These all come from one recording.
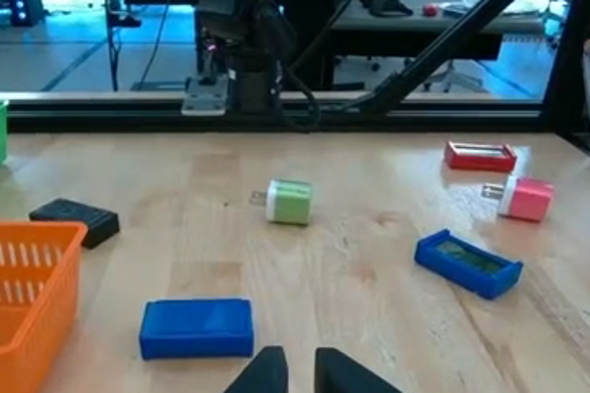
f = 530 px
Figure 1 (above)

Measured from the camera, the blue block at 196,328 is 28.7 centimeters away.
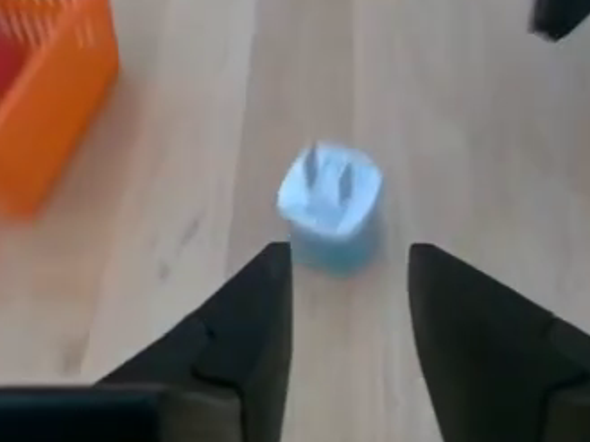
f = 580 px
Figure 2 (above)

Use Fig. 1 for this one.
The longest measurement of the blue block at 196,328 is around 6.1 centimeters.
